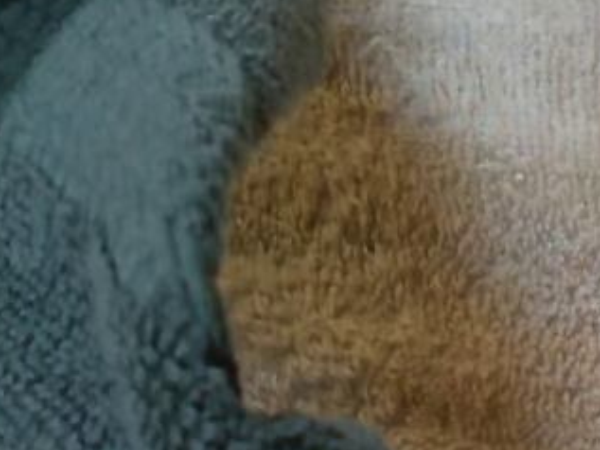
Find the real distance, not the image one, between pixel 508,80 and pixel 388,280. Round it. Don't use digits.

Five centimetres.

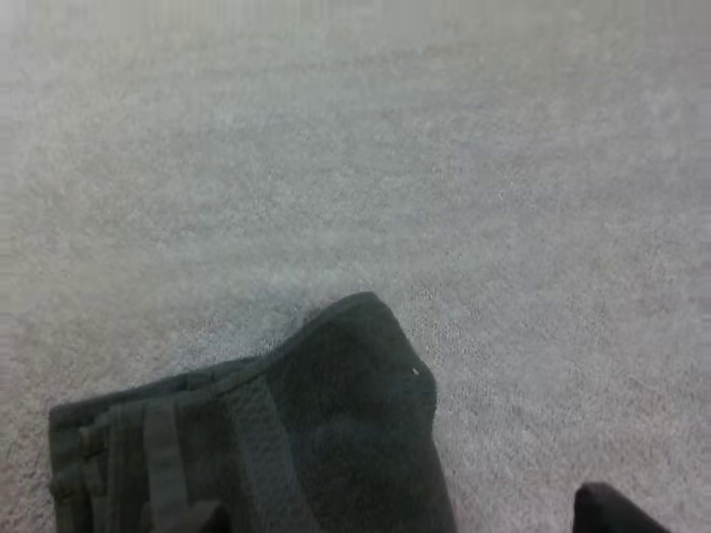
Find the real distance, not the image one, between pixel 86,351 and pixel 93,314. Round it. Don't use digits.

Two centimetres.

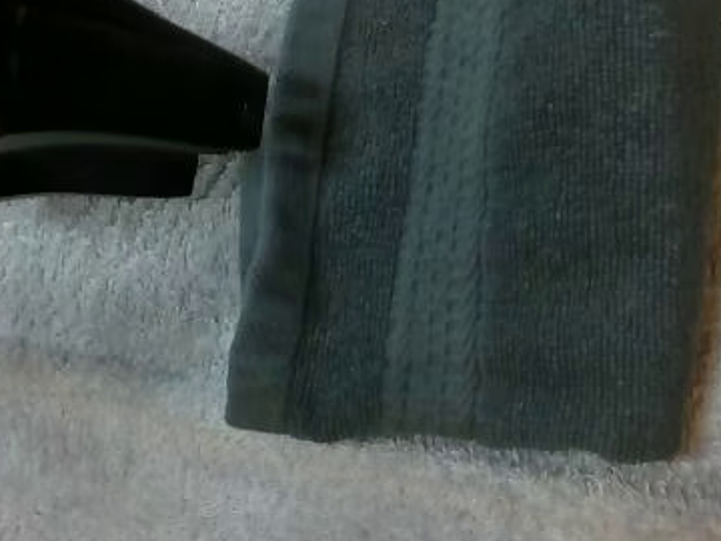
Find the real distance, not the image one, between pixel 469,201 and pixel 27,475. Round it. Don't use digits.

Seventeen centimetres.

